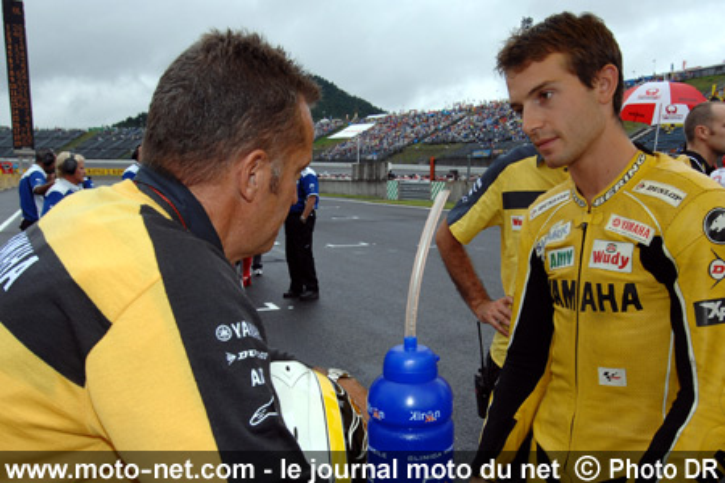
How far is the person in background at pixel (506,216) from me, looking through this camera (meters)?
Seen from the camera, the person in background at pixel (506,216) lies at a depth of 1.849 meters.

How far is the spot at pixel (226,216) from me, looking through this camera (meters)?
Seen from the camera, the spot at pixel (226,216) lies at a depth of 1.378 meters.

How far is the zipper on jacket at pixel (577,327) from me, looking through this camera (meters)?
Seen from the camera, the zipper on jacket at pixel (577,327) lies at a depth of 1.503 meters.

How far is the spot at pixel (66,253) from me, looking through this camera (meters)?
Seen from the camera, the spot at pixel (66,253) lies at a depth of 1.285 meters.

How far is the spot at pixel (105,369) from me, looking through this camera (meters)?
Seen from the camera, the spot at pixel (105,369) lies at a depth of 1.259 meters.

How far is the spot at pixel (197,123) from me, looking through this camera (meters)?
Seen from the camera, the spot at pixel (197,123) lies at a depth of 1.368 meters.

